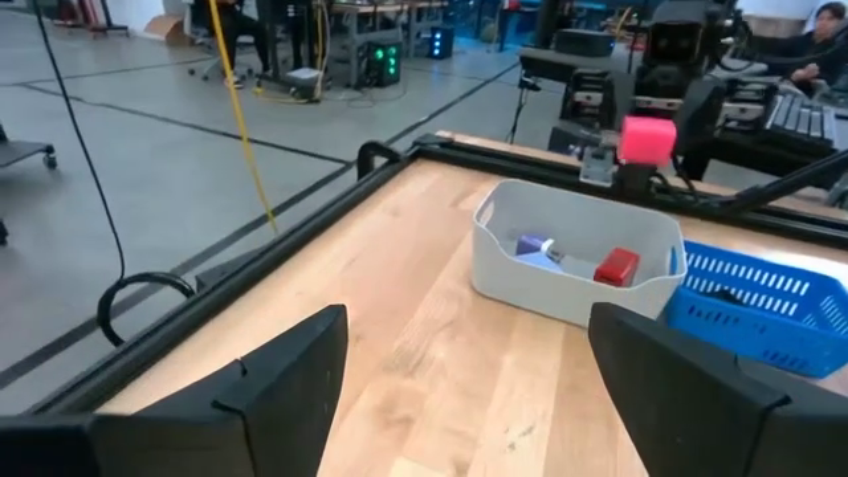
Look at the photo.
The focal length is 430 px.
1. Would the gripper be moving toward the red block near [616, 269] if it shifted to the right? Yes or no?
Yes
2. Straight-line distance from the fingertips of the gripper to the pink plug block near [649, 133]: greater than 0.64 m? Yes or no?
No
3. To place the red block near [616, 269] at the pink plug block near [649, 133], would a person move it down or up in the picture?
Up
